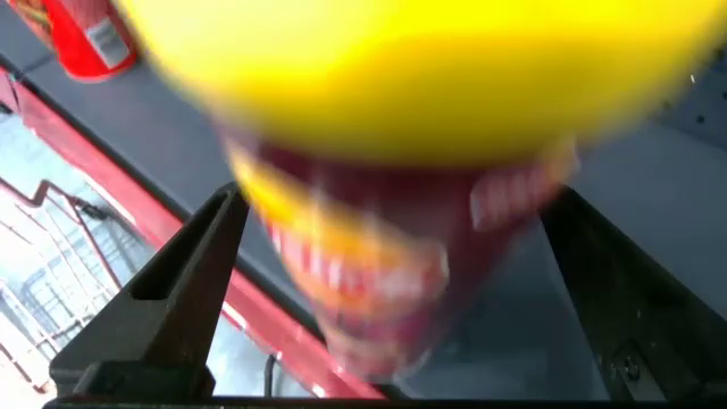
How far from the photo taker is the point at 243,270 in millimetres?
238

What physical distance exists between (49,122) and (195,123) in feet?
0.443

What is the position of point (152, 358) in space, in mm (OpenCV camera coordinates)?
(-38, 28, 68)

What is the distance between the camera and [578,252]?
0.099m

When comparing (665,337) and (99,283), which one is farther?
(99,283)

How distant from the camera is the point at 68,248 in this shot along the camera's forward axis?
124.4 cm

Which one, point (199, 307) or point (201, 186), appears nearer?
point (199, 307)

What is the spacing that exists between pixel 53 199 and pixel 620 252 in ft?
4.804

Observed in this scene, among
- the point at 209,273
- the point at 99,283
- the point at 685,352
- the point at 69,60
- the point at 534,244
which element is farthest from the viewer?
the point at 99,283

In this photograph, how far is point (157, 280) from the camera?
82 millimetres

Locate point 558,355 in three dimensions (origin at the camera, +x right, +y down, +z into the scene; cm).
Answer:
(11.0, 8.4, 21.2)

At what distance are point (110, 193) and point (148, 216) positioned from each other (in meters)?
0.049

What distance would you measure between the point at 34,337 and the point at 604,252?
1.557m

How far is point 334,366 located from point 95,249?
131.9cm

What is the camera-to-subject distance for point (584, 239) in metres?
0.096

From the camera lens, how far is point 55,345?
3.752ft

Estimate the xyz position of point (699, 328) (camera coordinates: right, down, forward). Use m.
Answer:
(0.063, 0.023, 0.071)

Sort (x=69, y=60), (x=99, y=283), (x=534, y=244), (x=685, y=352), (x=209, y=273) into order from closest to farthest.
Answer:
(x=685, y=352) → (x=209, y=273) → (x=534, y=244) → (x=69, y=60) → (x=99, y=283)

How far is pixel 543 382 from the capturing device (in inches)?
8.06

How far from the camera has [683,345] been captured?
69mm

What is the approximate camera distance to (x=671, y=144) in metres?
0.295

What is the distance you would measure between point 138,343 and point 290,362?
0.583 feet

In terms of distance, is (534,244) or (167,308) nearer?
(167,308)
